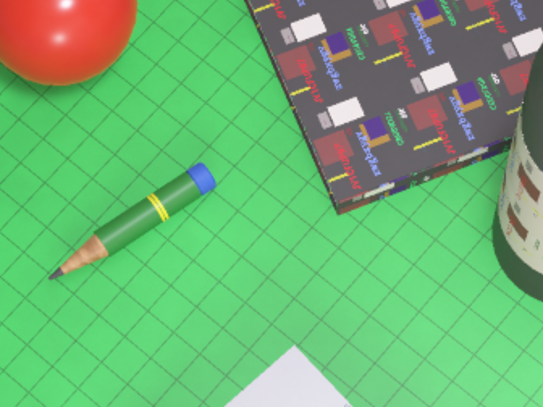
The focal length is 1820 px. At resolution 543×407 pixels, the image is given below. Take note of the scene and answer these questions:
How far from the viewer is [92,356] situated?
35.89 inches

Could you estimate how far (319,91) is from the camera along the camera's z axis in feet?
3.073

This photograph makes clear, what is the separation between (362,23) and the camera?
0.949 meters

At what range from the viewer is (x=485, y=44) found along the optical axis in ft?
3.093

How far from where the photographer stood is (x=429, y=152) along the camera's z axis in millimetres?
923

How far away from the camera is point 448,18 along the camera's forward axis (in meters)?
0.949
